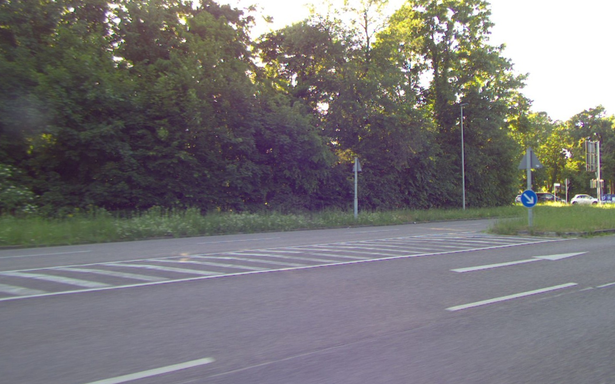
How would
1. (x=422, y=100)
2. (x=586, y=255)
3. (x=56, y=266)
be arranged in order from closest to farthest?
(x=56, y=266)
(x=586, y=255)
(x=422, y=100)

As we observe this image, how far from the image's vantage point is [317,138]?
2528cm

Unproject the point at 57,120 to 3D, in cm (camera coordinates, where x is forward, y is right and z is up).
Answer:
(2001, -1167, 319)

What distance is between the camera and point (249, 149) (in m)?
23.8

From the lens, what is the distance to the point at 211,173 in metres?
23.4

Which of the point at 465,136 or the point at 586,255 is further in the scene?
the point at 465,136

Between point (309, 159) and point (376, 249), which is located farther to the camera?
point (309, 159)

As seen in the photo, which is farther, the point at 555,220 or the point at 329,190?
the point at 329,190

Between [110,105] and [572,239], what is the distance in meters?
20.0

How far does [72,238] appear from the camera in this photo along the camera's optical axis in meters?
14.7

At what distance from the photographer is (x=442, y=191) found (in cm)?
3454

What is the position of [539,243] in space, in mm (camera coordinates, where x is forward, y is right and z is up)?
(11394, 6169, -1328)

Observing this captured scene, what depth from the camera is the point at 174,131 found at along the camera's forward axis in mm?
21686

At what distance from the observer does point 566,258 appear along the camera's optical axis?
30.0 feet

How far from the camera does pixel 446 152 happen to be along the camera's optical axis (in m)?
35.0

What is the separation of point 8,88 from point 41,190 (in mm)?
5741

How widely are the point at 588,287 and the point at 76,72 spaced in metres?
21.7

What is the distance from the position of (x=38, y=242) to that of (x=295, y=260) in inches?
397

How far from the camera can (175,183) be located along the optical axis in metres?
22.3

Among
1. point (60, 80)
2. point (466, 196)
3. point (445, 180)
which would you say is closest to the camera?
point (60, 80)

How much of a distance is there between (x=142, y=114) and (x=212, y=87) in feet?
12.6

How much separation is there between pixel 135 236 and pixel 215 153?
332 inches

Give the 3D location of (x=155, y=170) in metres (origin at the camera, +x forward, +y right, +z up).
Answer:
(22.17, -7.85, 1.04)
